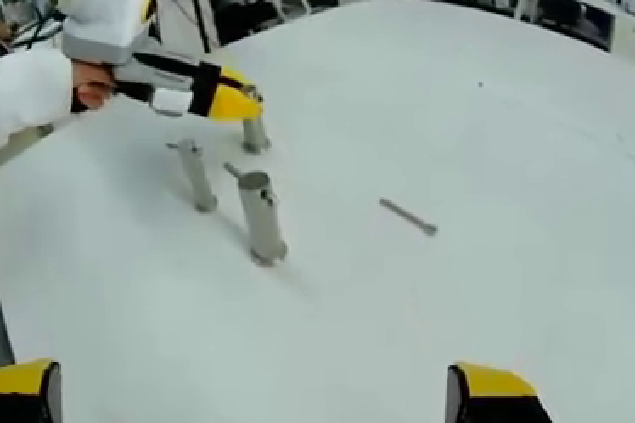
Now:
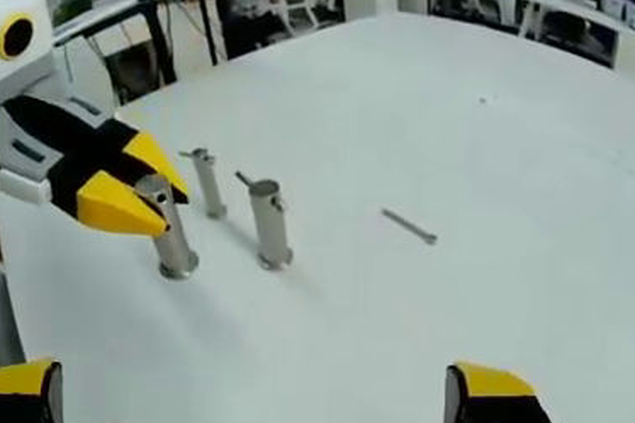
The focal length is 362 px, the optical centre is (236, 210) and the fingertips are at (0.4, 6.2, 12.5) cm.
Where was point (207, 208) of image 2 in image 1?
[197, 200]
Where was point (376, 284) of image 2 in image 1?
[373, 278]
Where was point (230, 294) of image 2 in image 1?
[223, 288]
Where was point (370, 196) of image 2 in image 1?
[368, 185]
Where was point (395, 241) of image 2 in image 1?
[393, 232]
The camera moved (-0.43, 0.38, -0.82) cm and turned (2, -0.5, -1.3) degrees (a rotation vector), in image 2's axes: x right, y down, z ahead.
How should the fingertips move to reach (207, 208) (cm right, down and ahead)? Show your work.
Match in image 1: (197, 200)
Lens distortion: small
Without the rotation = (197, 200) rotated by (-2, 0.5, 1.3) degrees = (200, 212)
Parallax in x = 200 − 207 = -7 px, too small to triangulate
Depth by eye ≈ 30.7 cm
Right of the camera = (x − centre x) × depth / focal length = (207 − 236) × 30.7 / 362 = -2.5 cm
Down from the camera = (y − centre y) × depth / focal length = (208 − 210) × 30.7 / 362 = -0.2 cm
Offset = (right, down, depth) − fingertips = (-2.5, -0.2, 30.7) − (0.4, 6.2, 12.5) = (-2.9, -6.4, 18.2) cm
Between the fingers? no
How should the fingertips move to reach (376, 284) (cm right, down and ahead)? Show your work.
Match in image 1: (373, 278)
Lens distortion: too large to triangulate
Depth by eye ≈ 22.6 cm
Right of the camera ≈ 9.3 cm
Down from the camera ≈ 4.9 cm
Offset = (right, down, depth) − fingertips = (9.3, 4.9, 22.6) − (0.4, 6.2, 12.5) = (8.9, -1.3, 10.1) cm
Between the fingers? no
